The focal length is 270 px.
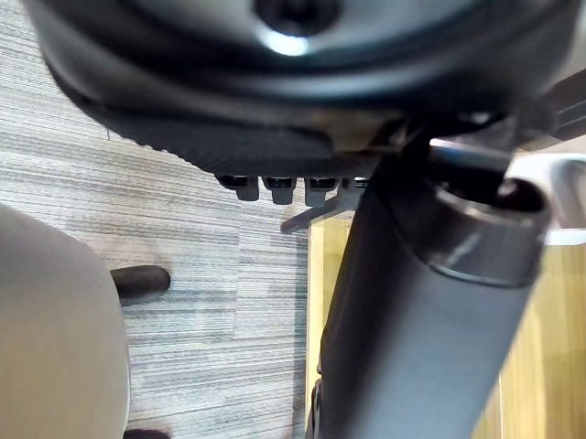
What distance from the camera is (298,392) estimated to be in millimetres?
610

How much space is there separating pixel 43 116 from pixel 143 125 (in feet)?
2.022

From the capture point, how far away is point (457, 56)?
1.42 inches

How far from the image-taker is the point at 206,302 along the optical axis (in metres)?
0.547

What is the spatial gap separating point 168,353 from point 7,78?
0.551m

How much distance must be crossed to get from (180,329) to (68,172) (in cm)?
34.4

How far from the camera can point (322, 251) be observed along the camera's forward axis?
1.808 feet

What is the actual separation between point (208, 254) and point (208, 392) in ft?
0.882

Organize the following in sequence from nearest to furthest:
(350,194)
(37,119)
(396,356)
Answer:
(396,356)
(350,194)
(37,119)

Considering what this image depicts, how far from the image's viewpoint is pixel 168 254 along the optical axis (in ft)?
1.731

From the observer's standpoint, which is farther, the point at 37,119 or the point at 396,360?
the point at 37,119

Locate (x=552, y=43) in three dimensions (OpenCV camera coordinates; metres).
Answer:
(0.033, -0.025, 0.035)

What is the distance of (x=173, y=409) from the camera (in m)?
0.504

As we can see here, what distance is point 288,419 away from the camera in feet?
1.954

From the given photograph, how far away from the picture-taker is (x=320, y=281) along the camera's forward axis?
547 mm

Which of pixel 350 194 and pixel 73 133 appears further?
pixel 73 133

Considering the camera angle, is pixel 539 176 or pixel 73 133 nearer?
pixel 539 176

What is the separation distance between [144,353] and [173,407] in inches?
4.57

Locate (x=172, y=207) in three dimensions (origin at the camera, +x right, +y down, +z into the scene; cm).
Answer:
(-26.0, -5.4, 53.8)

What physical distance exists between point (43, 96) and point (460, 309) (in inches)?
26.90

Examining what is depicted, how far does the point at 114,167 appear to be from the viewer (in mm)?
503

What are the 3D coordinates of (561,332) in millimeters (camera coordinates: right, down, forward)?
(259, 99, 269)

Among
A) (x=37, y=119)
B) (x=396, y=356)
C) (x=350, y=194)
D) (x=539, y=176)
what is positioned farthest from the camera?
(x=37, y=119)
